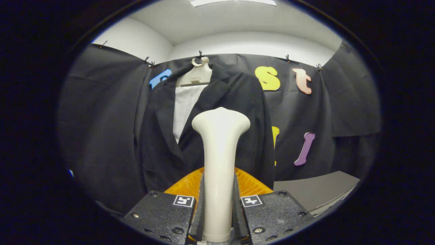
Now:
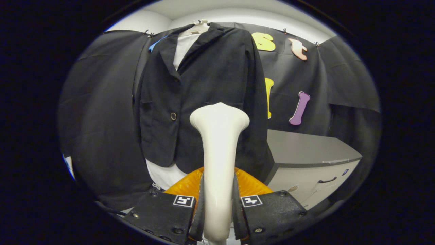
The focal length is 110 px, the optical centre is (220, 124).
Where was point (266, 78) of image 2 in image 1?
[273, 126]
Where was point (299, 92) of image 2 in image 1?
[305, 134]
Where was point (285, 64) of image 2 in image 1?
[290, 104]
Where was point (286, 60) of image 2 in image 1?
[291, 98]
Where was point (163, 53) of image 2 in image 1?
[160, 114]
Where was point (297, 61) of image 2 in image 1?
[302, 98]
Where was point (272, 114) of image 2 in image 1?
[278, 162]
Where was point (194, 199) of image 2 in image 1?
on the gripper
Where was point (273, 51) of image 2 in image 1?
[278, 90]
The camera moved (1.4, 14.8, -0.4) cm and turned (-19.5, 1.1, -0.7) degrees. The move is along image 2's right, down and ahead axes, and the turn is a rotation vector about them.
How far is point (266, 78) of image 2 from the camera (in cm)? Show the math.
Same point in image 1: (273, 126)
Lens distortion: too large to triangulate
Depth by eye ≈ 62.9 cm
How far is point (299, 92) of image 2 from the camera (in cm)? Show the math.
Same point in image 1: (305, 134)
Lens distortion: too large to triangulate
Depth by eye ≈ 64.6 cm
